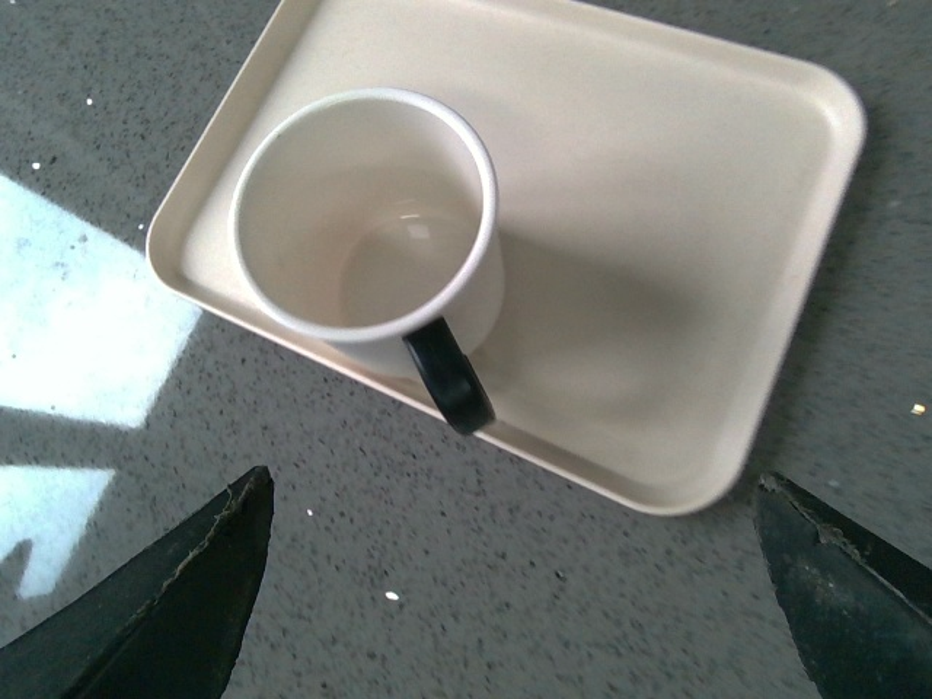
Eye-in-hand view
> How far left or right of the fingertips is the empty mug? Answer in mm.
Left 56 millimetres.
> Compute the distance along the gripper's forward axis from the finger tips to the plate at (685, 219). Answer in mm.
193 millimetres.
> Would the hand remain short of the empty mug following a 100 millimetres forward move along its axis? (yes/no)
Yes.
> In this picture, the plate is left of the gripper or right?
Right.
